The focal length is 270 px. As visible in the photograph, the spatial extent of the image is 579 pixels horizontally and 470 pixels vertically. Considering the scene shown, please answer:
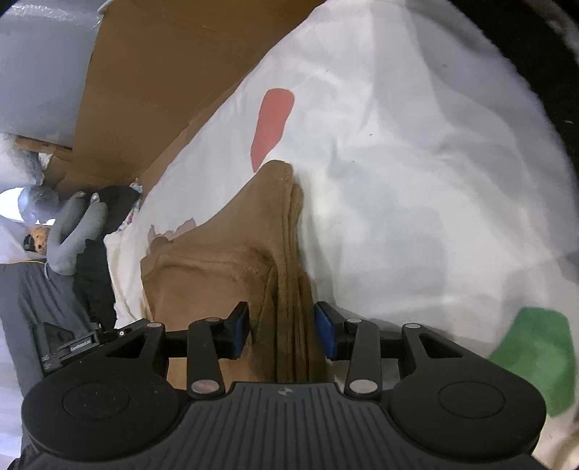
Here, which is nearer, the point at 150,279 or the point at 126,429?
the point at 126,429

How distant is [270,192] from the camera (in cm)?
16.0

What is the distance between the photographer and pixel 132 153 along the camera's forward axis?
1.575 feet

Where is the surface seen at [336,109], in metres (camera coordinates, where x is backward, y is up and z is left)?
(-0.157, 0.087, -0.031)

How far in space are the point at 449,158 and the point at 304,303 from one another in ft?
0.333

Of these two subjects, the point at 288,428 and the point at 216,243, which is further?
the point at 216,243

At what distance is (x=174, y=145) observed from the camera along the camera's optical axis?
447 mm

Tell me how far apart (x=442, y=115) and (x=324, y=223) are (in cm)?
8.9

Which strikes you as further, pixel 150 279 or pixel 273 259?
pixel 150 279

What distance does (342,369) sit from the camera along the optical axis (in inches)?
4.73

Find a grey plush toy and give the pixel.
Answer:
(69, 231)

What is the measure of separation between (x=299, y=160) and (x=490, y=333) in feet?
0.494

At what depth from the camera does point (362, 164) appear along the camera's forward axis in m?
0.139

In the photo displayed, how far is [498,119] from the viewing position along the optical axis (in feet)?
0.269

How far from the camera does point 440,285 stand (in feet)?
0.328

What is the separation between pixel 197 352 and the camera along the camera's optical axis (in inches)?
2.82

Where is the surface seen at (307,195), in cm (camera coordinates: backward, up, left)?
(-15.9, 2.9, -1.1)

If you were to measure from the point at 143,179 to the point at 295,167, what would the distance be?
56.0cm
